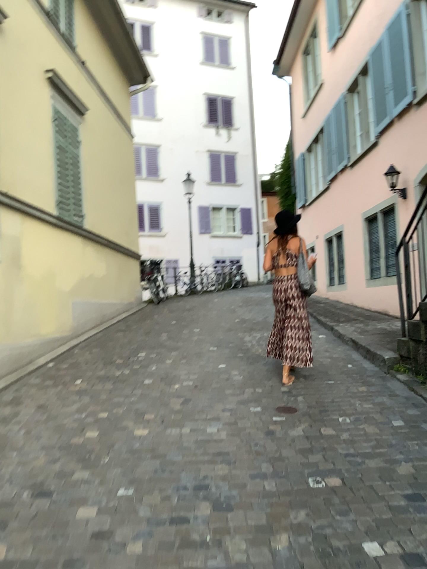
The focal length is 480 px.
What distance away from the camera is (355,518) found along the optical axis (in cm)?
235

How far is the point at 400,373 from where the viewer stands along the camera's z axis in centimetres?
461

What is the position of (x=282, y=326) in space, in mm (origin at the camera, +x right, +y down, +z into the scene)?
(695, 482, 4738)

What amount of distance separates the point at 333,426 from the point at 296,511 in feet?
3.73

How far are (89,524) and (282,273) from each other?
118 inches

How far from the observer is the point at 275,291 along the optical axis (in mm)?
4773

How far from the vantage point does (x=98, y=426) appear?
11.6 ft

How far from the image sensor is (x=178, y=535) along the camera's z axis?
223cm

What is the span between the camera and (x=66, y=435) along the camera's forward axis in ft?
11.1

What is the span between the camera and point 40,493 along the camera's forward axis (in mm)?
2609

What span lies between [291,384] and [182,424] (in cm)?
130

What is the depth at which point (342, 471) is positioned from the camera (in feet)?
9.20

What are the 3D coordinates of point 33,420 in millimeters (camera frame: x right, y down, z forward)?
(-1396, 1105, 3711)

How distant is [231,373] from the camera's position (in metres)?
4.87

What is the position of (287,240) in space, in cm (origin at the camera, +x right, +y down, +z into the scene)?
(73, -38, 468)

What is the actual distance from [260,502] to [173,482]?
20.5 inches

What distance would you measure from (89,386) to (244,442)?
6.13 feet
